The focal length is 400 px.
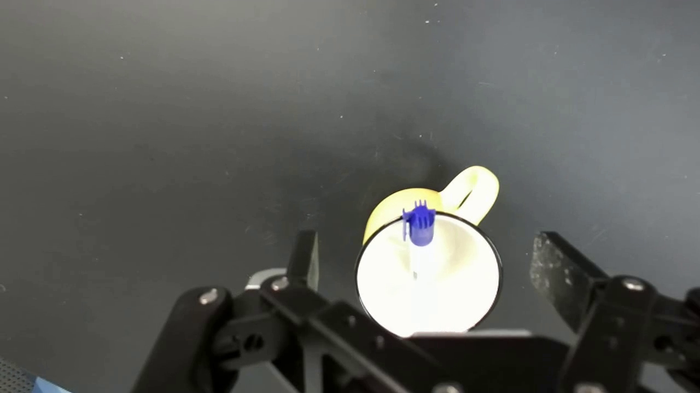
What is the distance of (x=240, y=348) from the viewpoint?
11.1cm

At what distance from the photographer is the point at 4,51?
0.33 metres

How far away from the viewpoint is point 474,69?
308 mm

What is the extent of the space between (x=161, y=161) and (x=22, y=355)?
0.877 feet

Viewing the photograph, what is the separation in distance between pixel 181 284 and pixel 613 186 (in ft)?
1.26

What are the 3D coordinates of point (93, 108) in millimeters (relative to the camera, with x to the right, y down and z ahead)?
(-215, -75, 334)

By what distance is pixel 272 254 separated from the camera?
0.36 m

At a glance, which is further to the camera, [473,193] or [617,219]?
[617,219]

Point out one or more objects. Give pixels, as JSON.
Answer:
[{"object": "cup", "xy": [391, 209]}]

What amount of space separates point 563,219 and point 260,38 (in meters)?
0.29

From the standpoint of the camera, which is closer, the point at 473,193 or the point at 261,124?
the point at 473,193

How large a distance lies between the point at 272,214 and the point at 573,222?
0.837 feet

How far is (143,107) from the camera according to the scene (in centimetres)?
33.2

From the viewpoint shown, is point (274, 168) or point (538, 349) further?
point (274, 168)

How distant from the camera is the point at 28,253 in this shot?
0.38 meters

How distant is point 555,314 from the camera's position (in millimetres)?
360

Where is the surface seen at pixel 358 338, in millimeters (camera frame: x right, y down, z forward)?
(1, 30, 86)

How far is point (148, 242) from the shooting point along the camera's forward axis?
1.199ft
